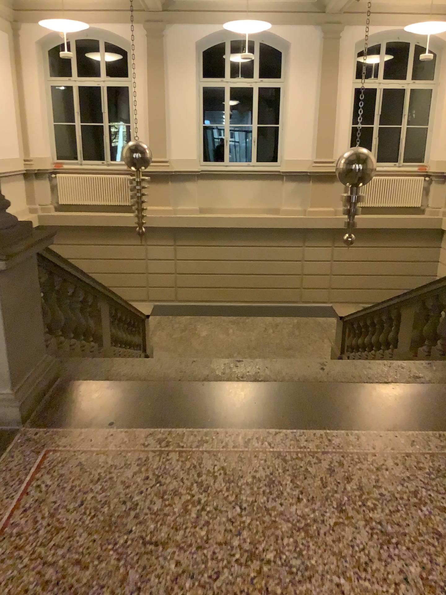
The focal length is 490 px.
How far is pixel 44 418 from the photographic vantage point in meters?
2.56

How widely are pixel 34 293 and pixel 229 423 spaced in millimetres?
1250

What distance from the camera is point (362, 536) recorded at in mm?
1799

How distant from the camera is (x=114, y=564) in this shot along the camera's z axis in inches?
65.9

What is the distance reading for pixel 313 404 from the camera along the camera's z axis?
2744 mm

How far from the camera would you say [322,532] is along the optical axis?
182 cm

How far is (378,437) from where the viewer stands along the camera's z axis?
96.0 inches

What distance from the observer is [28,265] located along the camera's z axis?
2553 millimetres

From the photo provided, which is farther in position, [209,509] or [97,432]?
[97,432]

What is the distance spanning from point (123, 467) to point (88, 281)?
2.32 metres

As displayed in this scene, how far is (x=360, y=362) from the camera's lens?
3293 millimetres

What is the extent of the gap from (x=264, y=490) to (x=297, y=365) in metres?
1.30

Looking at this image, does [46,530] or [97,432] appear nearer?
[46,530]

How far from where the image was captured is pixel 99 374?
3.06 m

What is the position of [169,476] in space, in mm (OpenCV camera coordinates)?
(-226, 799, 2127)

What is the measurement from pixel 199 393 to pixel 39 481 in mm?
1013

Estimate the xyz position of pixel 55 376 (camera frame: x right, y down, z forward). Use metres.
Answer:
(-1.01, 0.52, 2.99)

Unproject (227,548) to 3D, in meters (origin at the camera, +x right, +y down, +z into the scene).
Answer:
(0.02, 0.91, 1.75)

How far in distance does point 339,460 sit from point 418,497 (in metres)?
0.36

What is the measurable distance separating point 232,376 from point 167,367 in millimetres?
453
